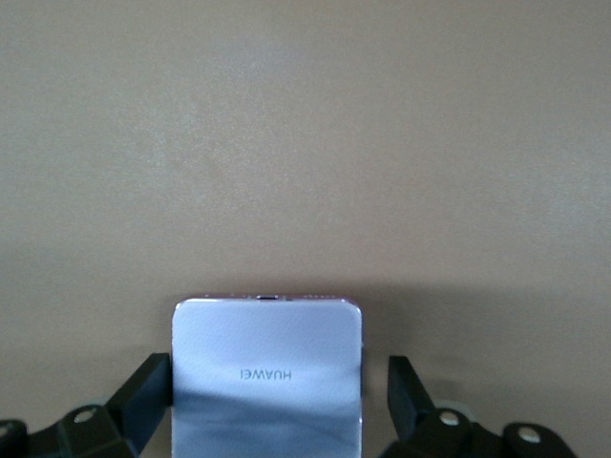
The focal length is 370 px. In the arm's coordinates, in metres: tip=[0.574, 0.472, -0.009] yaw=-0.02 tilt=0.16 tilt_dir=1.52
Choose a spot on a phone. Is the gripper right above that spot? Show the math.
Phone: pixel (265, 366)
Going straight down, the gripper lands at: (283, 364)
Error right in the picture ≈ -0.005 m
Error up in the picture ≈ 0.008 m
Picture right, in the arm's axes = (cos(yaw), sin(yaw)) = (cos(-0.02), sin(-0.02)) = (1.000, -0.020)
Picture up, in the arm's axes = (-sin(yaw), cos(yaw)) = (0.020, 1.000)
Move = error right × picture right + error up × picture up = -0.005 × (1.000, -0.020) + 0.008 × (0.020, 1.000) = (-0.005, 0.008) m
New position = tip + move = (0.574, 0.472) + (-0.005, 0.008) = (0.569, 0.480) m
Distance to move = √((-0.005)² + 0.008²) = 0.009 m
Lined up (within 0.02 m)? 0.009 < 0.02, so yes
